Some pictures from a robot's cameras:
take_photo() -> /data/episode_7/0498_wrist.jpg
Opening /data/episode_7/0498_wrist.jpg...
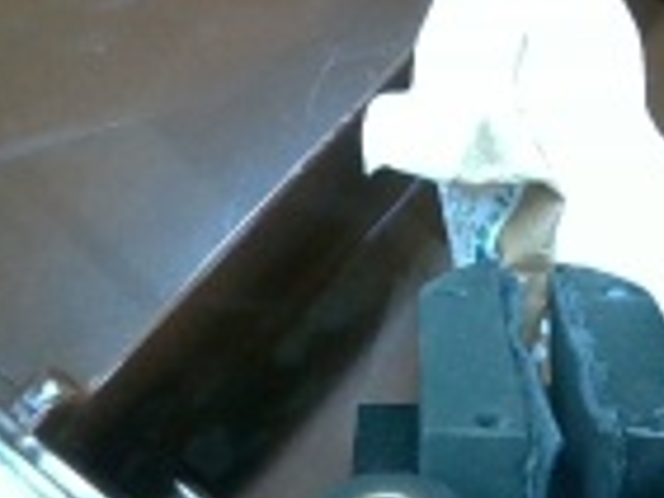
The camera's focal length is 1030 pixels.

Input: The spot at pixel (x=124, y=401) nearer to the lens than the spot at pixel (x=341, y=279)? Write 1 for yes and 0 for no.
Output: 1
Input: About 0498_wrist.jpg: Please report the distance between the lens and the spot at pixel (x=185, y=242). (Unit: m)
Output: Its depth is about 0.167 metres.
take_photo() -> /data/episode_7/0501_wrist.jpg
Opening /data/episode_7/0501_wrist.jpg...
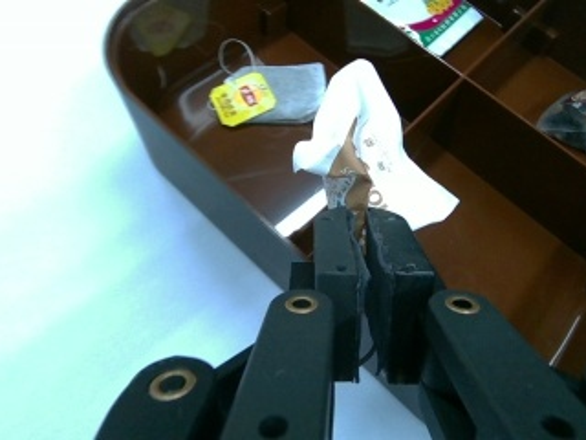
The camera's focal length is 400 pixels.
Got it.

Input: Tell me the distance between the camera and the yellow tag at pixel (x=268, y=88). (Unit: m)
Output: The yellow tag at pixel (x=268, y=88) sits about 0.227 metres away.
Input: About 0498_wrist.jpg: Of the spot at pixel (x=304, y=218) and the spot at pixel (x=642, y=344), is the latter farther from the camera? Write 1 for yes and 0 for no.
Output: 0
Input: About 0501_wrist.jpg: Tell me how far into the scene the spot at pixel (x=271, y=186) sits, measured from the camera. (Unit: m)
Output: Around 0.211 metres.
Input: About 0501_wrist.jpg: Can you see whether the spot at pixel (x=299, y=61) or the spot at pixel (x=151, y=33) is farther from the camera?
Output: The spot at pixel (x=299, y=61) is more distant.
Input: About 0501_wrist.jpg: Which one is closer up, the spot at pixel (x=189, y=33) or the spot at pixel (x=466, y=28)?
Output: The spot at pixel (x=189, y=33), by the look of it.
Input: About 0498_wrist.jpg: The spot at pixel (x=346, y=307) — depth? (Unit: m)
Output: Approximately 0.162 metres.
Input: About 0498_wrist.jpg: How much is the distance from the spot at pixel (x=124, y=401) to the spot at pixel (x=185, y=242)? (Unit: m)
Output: I'd say 0.051 metres.
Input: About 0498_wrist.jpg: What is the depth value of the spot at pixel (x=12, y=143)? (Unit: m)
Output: The camera is 0.172 metres from the spot at pixel (x=12, y=143).
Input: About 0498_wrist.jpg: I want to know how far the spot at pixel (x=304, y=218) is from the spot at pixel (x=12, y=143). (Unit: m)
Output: Straight line: 0.064 metres.
